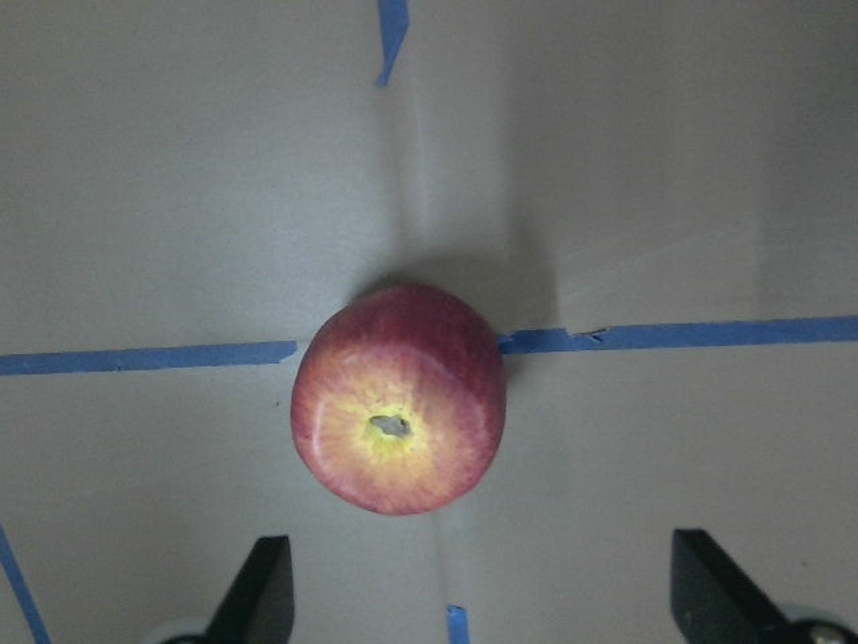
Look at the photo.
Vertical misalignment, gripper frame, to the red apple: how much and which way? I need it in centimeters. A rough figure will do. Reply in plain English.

In end-effector coordinates, the vertical delta from the gripper's pointing axis to the red apple is 4 cm up.

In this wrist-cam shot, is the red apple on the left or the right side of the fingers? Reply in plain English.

In the photo, the red apple is found to the left of the gripper.

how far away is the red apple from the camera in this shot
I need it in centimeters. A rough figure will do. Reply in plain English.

The distance from the camera to the red apple is 18 cm.

